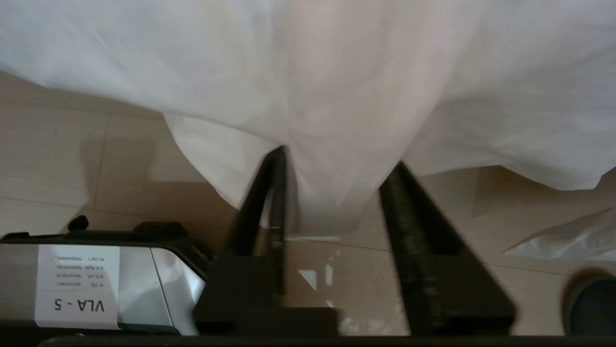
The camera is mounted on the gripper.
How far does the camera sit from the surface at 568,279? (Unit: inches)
23.5 in
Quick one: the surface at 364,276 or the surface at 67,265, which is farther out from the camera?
the surface at 364,276
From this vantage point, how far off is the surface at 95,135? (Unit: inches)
25.1 in
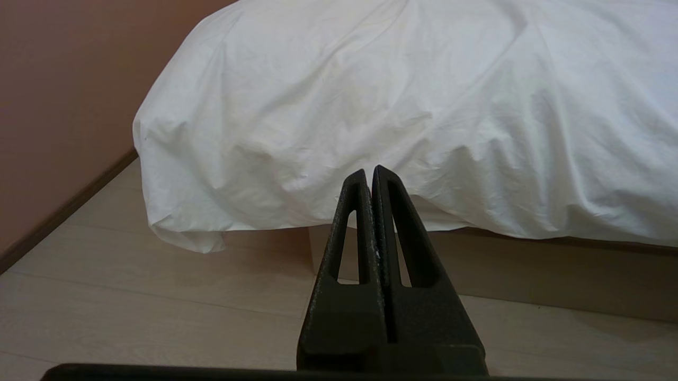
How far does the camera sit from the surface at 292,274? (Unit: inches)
37.1 in
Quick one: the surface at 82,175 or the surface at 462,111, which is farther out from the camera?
the surface at 82,175
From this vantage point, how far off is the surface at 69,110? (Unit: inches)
44.6 in
